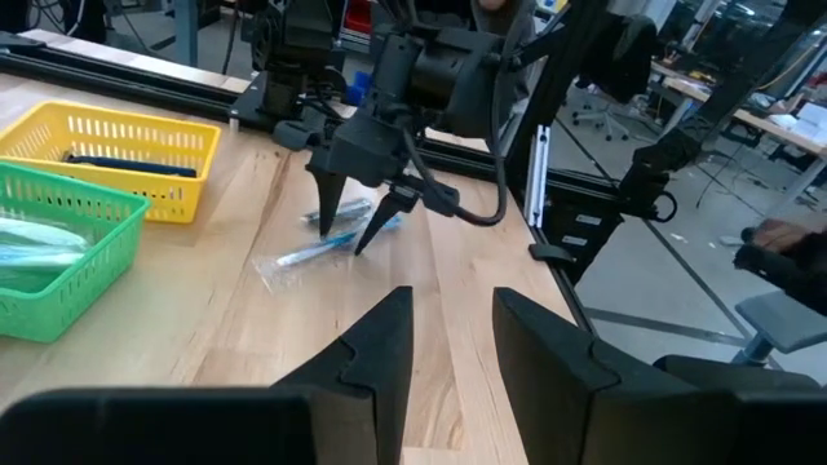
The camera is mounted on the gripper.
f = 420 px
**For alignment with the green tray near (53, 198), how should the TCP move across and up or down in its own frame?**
left by 28.8cm, then down by 2.5cm

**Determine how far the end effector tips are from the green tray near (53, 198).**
35.6cm

